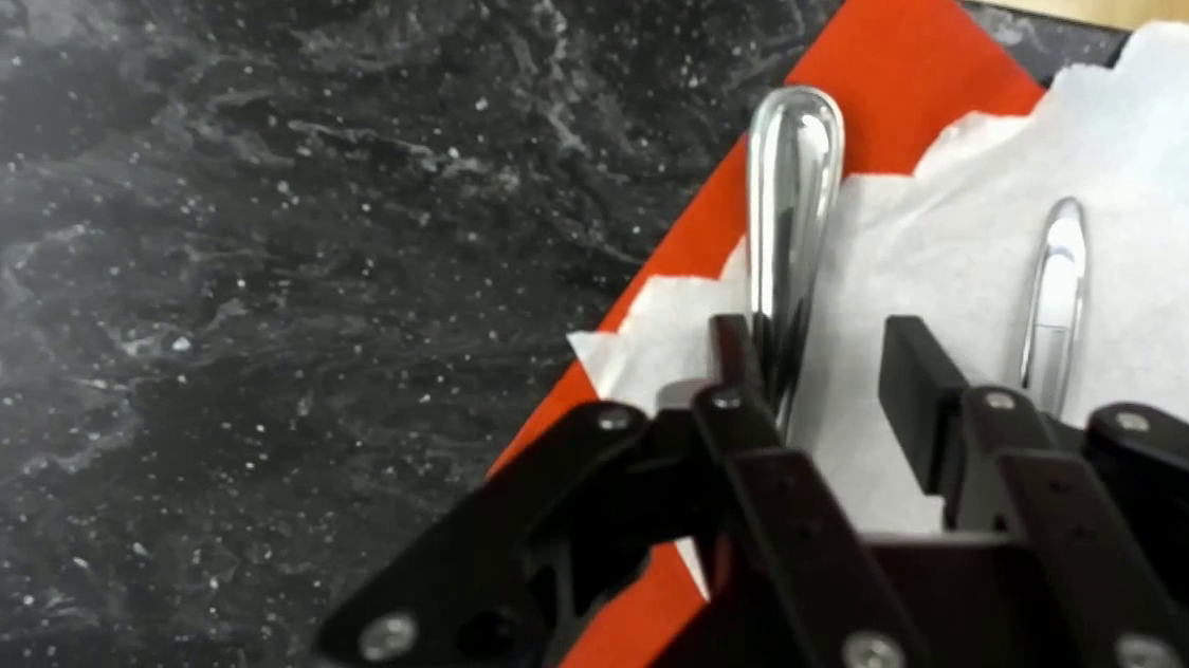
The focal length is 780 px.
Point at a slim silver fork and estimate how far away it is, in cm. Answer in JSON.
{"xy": [1057, 277], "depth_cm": 18.3}
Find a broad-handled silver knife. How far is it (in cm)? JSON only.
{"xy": [793, 183], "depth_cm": 16.9}
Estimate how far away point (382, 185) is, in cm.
16.8
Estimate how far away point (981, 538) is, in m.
0.099
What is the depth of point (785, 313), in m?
0.169
